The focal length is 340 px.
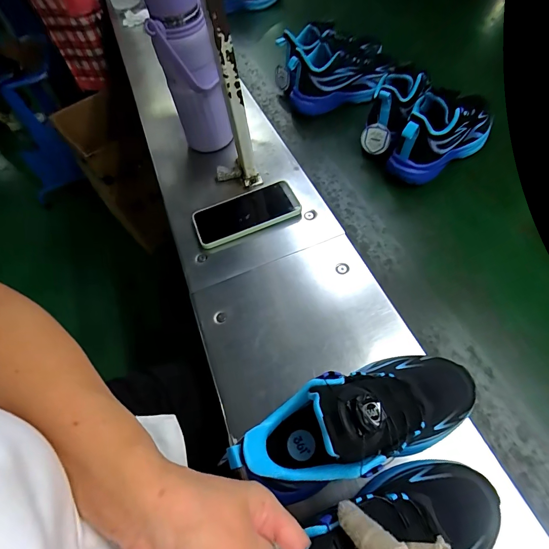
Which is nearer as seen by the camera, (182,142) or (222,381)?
(222,381)

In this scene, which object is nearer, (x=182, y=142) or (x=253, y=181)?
(x=253, y=181)

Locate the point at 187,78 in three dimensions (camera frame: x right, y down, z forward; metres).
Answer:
(-0.133, -0.299, 0.514)

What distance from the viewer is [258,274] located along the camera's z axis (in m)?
0.476

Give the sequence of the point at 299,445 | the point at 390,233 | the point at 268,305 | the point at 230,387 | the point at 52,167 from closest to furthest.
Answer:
1. the point at 299,445
2. the point at 230,387
3. the point at 268,305
4. the point at 390,233
5. the point at 52,167

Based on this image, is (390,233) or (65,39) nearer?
(390,233)

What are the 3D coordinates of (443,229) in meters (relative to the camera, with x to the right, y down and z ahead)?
(0.262, -0.070, 0.522)

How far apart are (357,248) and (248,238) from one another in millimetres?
164

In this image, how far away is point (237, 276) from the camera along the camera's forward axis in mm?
477

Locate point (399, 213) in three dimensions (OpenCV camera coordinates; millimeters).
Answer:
(207, -101, 559)

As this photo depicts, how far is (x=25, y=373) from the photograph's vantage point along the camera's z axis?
224mm

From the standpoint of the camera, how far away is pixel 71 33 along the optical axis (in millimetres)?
1112

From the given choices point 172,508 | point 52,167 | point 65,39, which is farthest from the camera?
point 52,167

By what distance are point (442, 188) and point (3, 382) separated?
0.600m

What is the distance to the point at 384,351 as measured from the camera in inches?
15.54

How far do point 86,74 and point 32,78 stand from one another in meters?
0.175

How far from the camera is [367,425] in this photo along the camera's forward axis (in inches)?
9.69

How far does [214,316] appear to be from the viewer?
442mm

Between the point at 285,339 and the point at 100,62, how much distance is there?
4.187ft

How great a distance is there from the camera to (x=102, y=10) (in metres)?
1.063

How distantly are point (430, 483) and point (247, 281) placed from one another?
30.2 centimetres

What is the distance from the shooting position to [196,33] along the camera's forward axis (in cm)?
48.4

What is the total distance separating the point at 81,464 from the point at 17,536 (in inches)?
2.65
